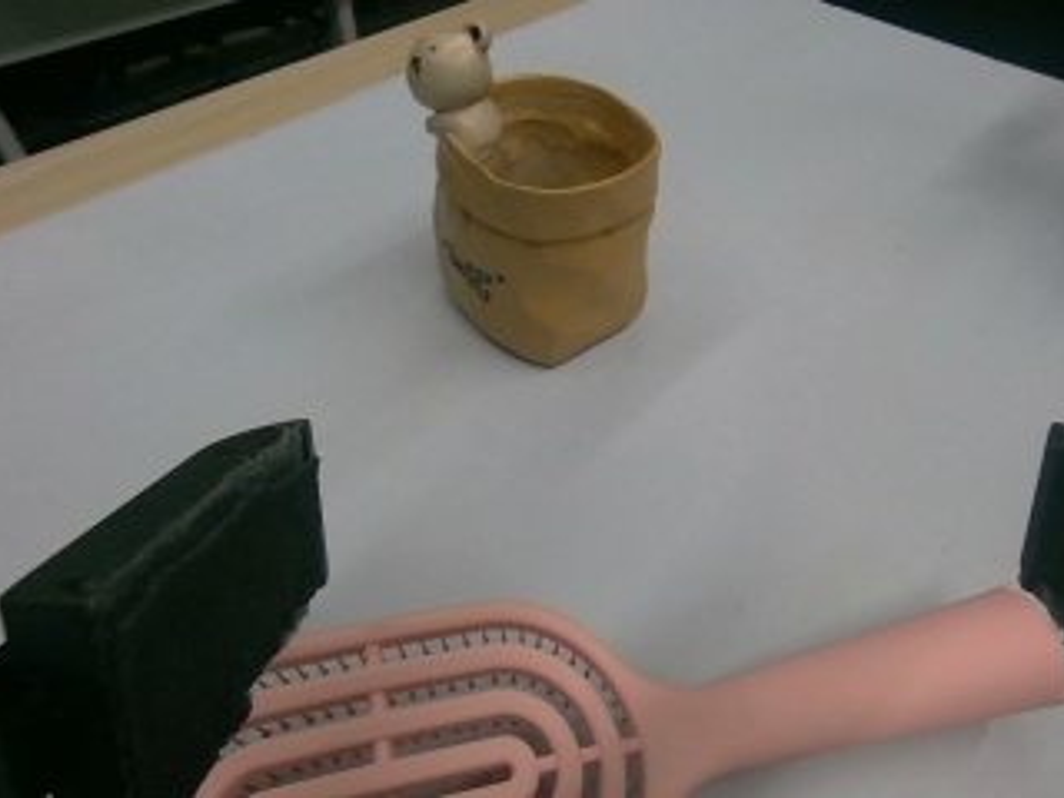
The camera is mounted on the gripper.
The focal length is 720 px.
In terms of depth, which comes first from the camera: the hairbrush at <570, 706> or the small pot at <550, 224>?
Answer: the hairbrush
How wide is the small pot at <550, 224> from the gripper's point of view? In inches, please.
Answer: Maybe 3.1 inches.
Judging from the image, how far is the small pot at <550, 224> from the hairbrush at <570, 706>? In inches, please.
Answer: Straight line: 5.4 inches.
